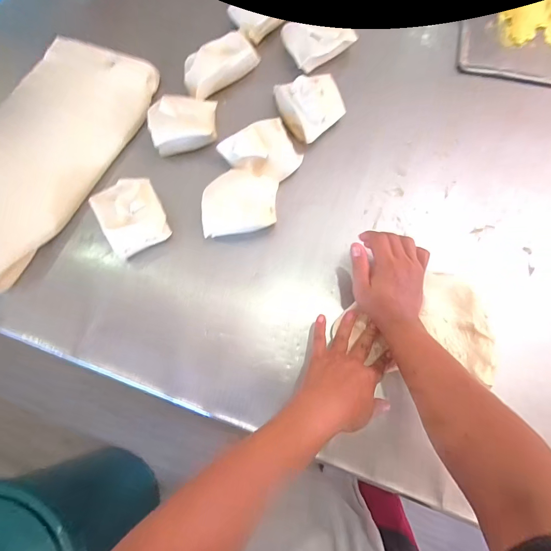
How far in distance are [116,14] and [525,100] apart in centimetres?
84.5

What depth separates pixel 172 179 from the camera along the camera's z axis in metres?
0.57

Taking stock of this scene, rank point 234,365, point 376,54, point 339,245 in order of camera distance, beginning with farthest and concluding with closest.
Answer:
point 376,54 → point 339,245 → point 234,365

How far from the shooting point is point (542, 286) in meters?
0.49

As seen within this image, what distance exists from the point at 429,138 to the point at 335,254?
273 mm

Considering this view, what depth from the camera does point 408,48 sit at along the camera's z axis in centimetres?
62.5

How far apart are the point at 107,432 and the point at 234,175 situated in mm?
1252

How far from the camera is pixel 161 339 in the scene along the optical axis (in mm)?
476

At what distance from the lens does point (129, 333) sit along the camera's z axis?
47.7 cm

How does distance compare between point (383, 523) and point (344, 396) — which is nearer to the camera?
point (344, 396)

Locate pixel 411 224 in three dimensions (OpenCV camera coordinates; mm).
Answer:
(214, -80, 524)

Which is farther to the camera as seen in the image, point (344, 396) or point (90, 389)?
point (90, 389)

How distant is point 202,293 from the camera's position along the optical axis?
0.49 meters

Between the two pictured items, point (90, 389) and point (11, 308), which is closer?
point (11, 308)

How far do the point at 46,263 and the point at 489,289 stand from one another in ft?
2.19

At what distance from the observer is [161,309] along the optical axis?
486mm

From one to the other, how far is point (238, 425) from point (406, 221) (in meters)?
0.39

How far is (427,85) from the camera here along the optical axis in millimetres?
602

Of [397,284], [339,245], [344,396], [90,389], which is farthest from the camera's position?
[90,389]

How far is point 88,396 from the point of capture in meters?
1.26

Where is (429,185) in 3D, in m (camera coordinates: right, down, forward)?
(0.251, -0.147, 0.544)

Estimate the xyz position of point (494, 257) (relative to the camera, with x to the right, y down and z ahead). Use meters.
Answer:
(0.331, -0.027, 0.505)

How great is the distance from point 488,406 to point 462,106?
525 millimetres
